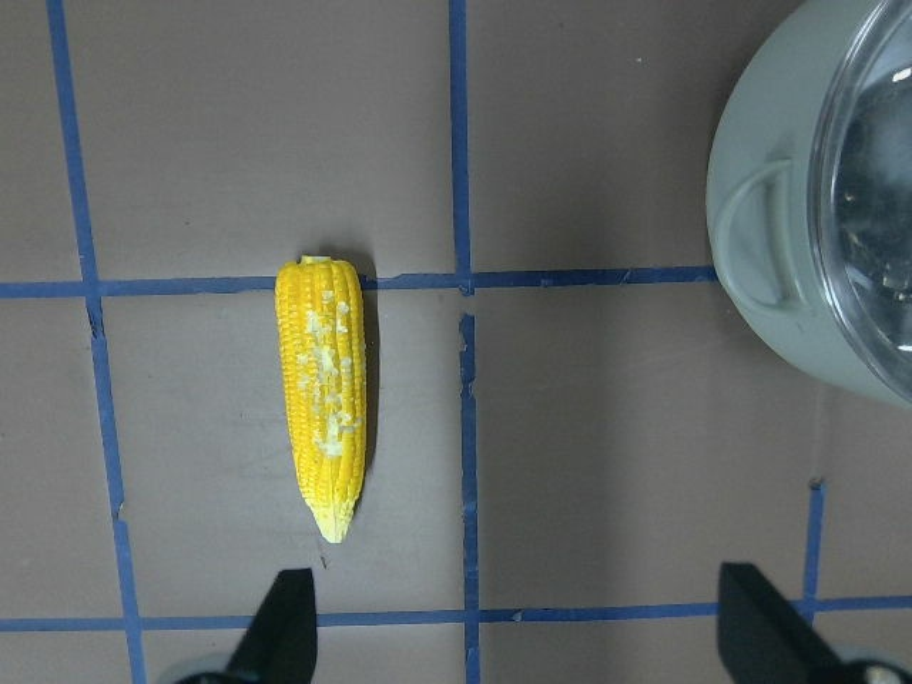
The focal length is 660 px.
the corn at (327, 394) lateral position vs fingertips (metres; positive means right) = -0.093
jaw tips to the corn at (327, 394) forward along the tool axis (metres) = 0.234
